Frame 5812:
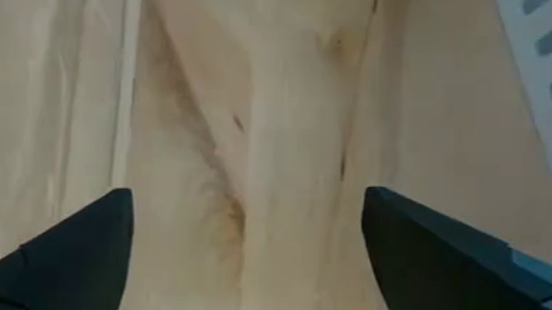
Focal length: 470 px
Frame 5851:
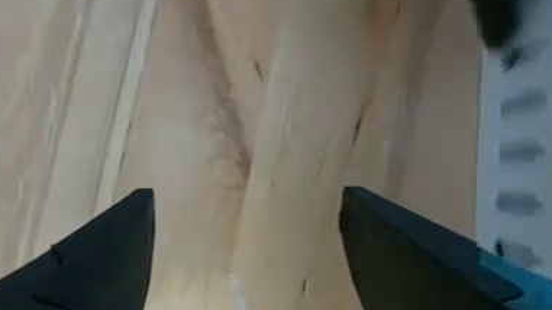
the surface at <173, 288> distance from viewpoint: 15.7 centimeters
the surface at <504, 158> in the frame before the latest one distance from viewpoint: 16.3 centimeters
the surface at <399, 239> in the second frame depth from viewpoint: 8.4 centimeters
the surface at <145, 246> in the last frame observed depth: 9.1 centimeters
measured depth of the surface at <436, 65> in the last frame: 16.2 centimeters
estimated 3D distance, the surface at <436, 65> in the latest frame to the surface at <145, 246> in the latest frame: 11.7 centimeters
